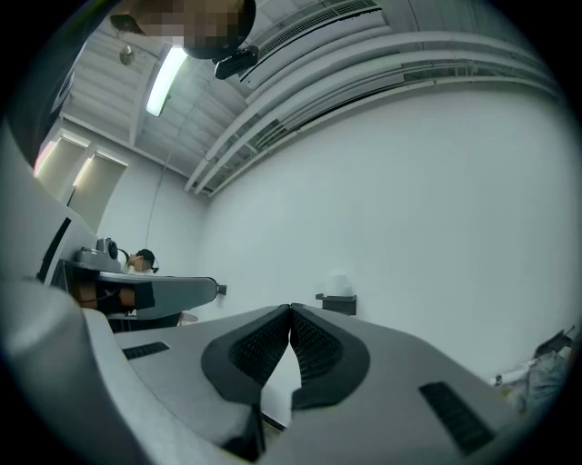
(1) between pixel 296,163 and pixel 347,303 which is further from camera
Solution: pixel 296,163
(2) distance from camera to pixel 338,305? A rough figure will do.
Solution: 58 centimeters
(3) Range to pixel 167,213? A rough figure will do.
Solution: 176 centimeters
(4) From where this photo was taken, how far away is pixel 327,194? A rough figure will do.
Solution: 83 centimeters
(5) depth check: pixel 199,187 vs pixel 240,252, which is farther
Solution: pixel 199,187
